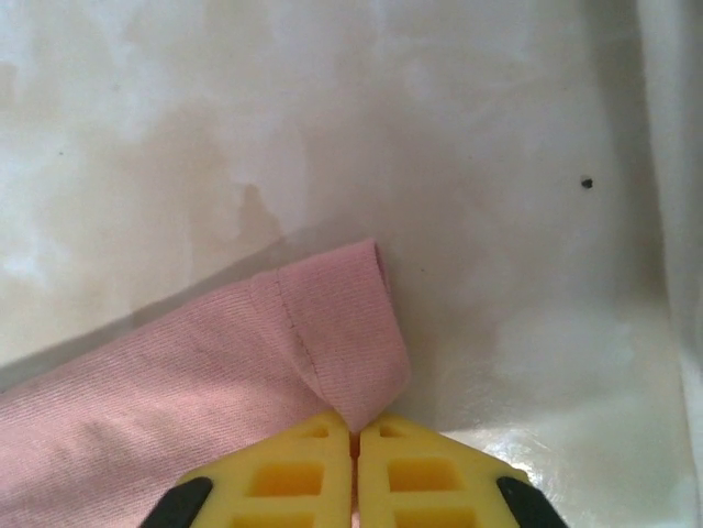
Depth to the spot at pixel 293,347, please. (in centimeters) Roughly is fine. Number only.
9
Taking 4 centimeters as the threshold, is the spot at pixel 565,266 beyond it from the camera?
Yes.
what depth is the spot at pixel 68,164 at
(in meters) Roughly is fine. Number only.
0.09
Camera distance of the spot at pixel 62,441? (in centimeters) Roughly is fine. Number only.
10
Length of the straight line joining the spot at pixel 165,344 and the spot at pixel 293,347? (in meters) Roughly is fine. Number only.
0.03
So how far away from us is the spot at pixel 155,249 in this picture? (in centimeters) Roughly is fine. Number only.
9
